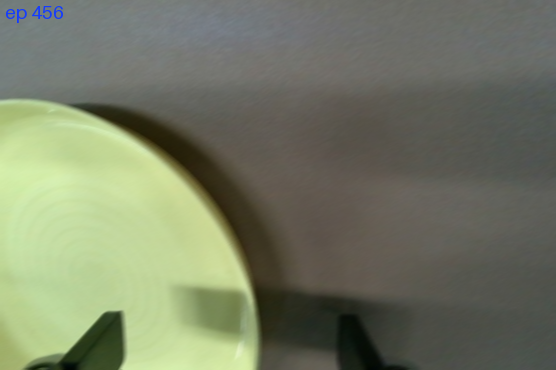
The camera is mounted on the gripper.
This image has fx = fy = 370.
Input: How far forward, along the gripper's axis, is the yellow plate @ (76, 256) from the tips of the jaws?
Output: around 0.7 inches
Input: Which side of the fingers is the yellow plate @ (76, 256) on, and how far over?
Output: left by 3.1 inches
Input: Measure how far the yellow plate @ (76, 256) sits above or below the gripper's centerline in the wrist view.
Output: up by 1.0 inches
